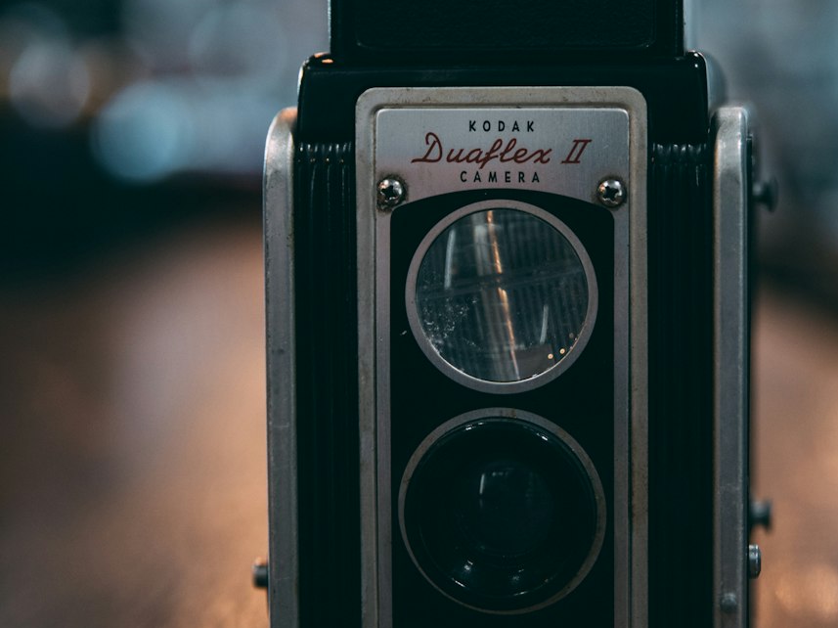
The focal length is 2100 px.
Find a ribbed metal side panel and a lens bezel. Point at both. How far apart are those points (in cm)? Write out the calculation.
Ribbed metal side panel: pixel (683, 459), depth ≈ 31.4 cm
Lens bezel: pixel (534, 561), depth ≈ 32.0 cm
Difference across the image ≈ 2.8 cm
Depth difference = 32.0 - 31.4 = 0.6 cm
Distance = sqrt(difference across the image^2 + depth difference^2) = sqrt(2.8^2 + 0.6^2) = 2.9 cm
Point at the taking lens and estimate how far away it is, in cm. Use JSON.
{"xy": [502, 514], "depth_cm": 32.2}
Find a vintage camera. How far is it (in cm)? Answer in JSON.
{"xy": [507, 291], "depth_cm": 32.0}
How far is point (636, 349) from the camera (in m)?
0.315
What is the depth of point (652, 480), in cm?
31.5
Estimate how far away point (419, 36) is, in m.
0.329
